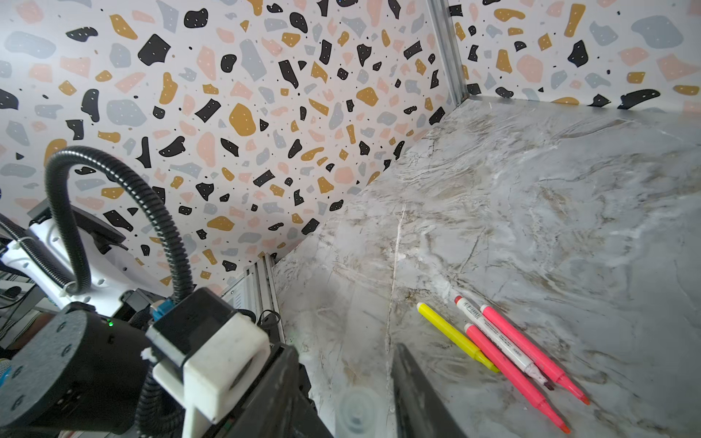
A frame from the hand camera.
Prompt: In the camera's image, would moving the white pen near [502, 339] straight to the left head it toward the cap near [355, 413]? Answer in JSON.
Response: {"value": "yes"}

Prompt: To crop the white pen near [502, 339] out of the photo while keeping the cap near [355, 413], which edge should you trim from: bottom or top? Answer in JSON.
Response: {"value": "top"}

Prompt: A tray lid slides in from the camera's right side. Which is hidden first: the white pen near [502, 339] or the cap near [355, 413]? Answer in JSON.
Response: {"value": "the white pen"}

